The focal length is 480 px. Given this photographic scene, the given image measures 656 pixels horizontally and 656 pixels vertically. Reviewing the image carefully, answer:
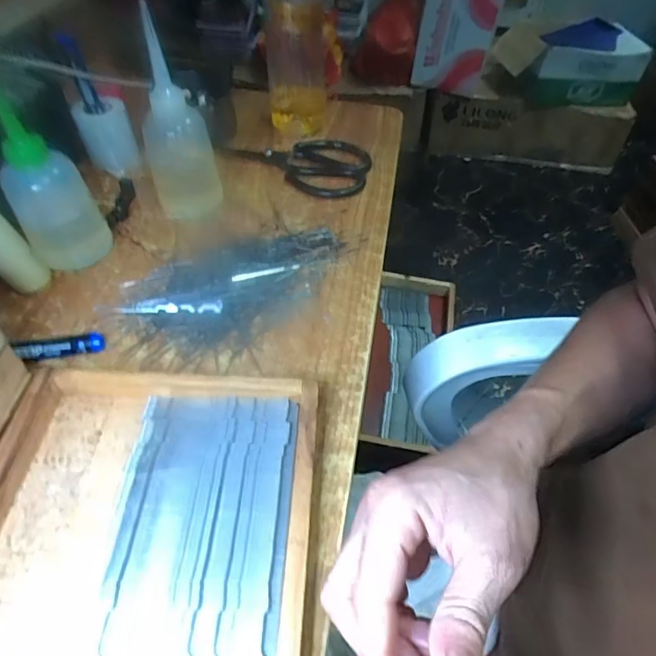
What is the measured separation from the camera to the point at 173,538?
301 mm

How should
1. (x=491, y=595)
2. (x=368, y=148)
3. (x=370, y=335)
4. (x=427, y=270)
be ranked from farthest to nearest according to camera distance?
(x=427, y=270) → (x=368, y=148) → (x=370, y=335) → (x=491, y=595)

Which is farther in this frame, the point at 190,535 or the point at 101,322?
the point at 101,322

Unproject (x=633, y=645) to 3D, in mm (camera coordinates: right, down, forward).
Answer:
(155, 161, 243)

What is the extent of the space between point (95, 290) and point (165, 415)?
0.157 m

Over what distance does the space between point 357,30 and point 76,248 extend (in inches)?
84.52

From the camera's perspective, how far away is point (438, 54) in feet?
5.457

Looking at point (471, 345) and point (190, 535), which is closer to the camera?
point (190, 535)

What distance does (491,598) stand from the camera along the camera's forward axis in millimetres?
211

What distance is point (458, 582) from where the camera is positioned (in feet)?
0.723

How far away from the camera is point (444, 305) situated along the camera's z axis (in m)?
1.174

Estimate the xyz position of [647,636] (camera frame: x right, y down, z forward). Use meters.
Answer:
(0.158, 0.153, 0.238)

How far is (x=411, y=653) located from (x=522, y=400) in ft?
0.495

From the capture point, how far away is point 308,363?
0.391 m

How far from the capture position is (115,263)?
0.459 m

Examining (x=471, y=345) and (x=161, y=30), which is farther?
(x=161, y=30)

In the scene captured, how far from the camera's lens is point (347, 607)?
0.238m

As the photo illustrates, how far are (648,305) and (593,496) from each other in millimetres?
161

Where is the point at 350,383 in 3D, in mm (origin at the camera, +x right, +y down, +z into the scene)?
(18, 43, 379)

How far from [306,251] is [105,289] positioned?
0.183m

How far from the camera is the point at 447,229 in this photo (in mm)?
1632

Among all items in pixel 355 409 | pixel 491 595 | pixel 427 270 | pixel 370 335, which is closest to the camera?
pixel 491 595

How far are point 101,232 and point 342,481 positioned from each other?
324 millimetres
